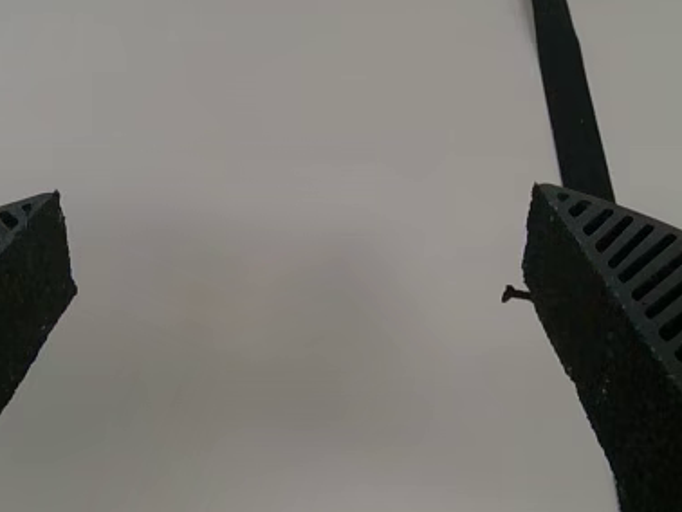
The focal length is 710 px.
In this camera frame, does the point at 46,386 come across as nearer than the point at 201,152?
Yes

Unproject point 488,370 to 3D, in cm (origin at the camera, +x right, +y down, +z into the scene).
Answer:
(6.1, 4.7, 29.7)

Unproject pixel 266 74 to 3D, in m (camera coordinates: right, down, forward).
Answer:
(-0.042, -0.103, 0.396)

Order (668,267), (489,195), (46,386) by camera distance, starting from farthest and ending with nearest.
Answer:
(489,195)
(46,386)
(668,267)

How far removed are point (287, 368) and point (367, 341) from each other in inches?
1.39

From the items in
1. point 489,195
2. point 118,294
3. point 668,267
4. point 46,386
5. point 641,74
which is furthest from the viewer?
point 641,74

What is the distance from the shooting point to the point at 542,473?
0.273 metres

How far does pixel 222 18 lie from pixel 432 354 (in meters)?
0.248

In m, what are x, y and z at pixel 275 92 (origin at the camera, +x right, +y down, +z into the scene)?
(-0.036, -0.090, 0.388)

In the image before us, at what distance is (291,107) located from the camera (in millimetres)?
381

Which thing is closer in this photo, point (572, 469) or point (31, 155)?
point (572, 469)

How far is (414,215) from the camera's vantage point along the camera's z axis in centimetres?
34.2

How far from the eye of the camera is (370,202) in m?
0.346

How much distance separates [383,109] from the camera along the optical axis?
0.381m

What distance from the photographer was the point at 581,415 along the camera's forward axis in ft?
0.935

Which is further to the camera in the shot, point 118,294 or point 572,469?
point 118,294

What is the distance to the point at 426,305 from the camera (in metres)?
0.314

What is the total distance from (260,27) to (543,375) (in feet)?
0.851

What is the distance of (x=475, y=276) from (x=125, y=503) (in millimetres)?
172

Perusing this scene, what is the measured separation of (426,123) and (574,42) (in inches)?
4.51

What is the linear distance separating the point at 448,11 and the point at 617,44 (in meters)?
0.103

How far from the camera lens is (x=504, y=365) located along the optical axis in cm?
29.8

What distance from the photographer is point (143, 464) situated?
0.900ft
